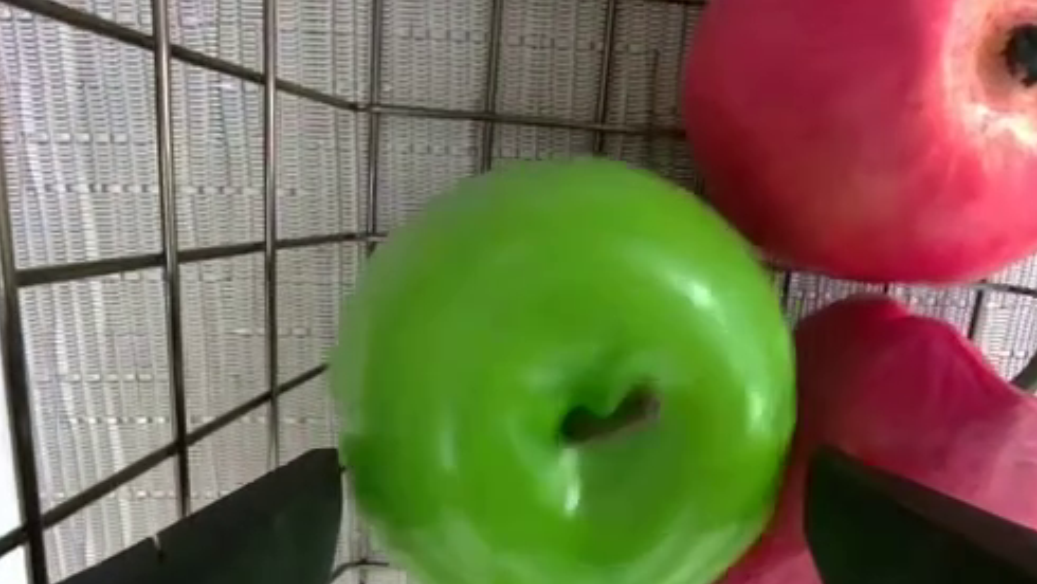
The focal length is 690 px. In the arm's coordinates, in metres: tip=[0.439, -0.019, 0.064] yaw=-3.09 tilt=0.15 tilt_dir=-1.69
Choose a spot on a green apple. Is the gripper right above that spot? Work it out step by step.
Green apple: at (564, 390)
Where the gripper would land: (587, 483)
Error right in the picture ≈ -0.005 m
Error up in the picture ≈ 0.017 m
Picture right, in the arm's axes = (cos(yaw), sin(yaw)) = (cos(-3.09), sin(-3.09)) = (-0.999, -0.052)
Picture up, in the arm's axes = (-sin(yaw), cos(yaw)) = (0.052, -0.999)
Move = error right · picture right + error up · picture up = -0.005 · (-0.999, -0.052) + 0.017 · (0.052, -0.999) = (0.006, -0.017) m
New position = tip + move = (0.439, -0.019) + (0.006, -0.017) = (0.445, -0.036) m
Length of the move = √(0.006² + (-0.017)²) = 0.018 m
Lined up (within 0.02 m)? 0.018 < 0.02, so yes
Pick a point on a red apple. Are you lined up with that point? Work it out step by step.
Red apple: at (938, 121)
Where the gripper would land: (587, 483)
Error right in the picture ≈ 0.048 m
Error up in the picture ≈ 0.056 m
Picture right, in the arm's axes = (cos(yaw), sin(yaw)) = (cos(-3.09), sin(-3.09)) = (-0.999, -0.052)
Picture up, in the arm's axes = (-sin(yaw), cos(yaw)) = (0.052, -0.999)
Move = error right · picture right + error up · picture up = 0.048 · (-0.999, -0.052) + 0.056 · (0.052, -0.999) = (-0.045, -0.058) m
New position = tip + move = (0.439, -0.019) + (-0.045, -0.058) = (0.394, -0.077) m
Length of the move = √((-0.045)² + (-0.058)²) = 0.073 m
Lined up (within 0.02 m)? 0.073 ≥ 0.02, so no
